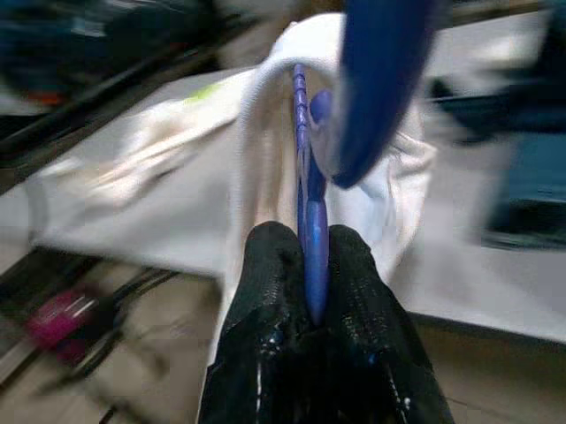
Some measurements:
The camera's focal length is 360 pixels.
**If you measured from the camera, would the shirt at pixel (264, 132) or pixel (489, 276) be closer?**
The shirt at pixel (264, 132).

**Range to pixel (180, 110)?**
67.5 cm.

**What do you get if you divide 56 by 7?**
Dividing 56 by 7 gives 8.

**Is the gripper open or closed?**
The gripper is closed on a blue plastic piece.

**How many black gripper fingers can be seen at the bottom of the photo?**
Two fingers

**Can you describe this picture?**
A black gripper, a blue plastic hanger and a white garment are in front of a pale table with other cloth items on it.

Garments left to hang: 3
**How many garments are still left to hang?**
3 garments

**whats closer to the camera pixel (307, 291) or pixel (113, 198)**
Pixel (307, 291).

